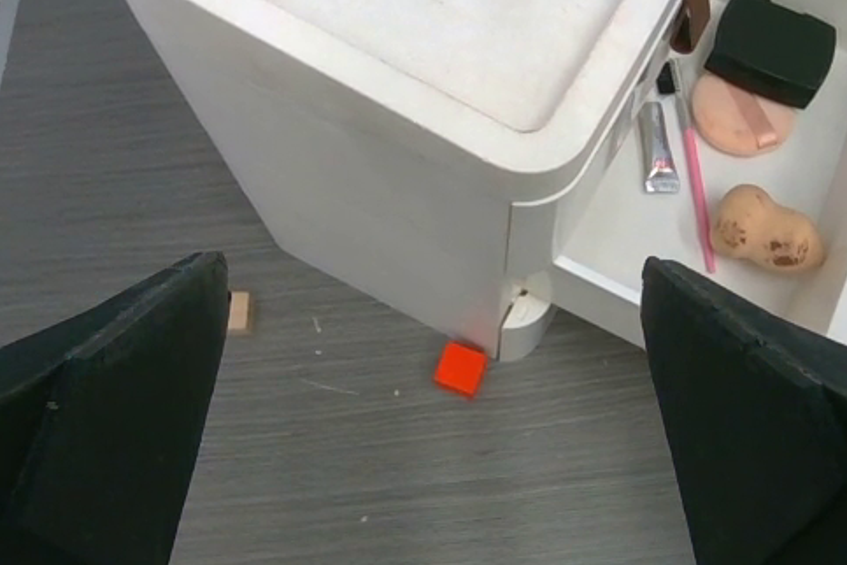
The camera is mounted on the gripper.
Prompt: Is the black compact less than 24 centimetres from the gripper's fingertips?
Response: no

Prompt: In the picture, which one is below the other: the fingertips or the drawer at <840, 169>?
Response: The fingertips appear below the drawer at <840, 169> in the picture.

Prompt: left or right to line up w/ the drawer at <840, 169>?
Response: That's right.

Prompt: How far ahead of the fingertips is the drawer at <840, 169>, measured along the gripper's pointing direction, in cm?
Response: Estimated 19.2 centimetres.

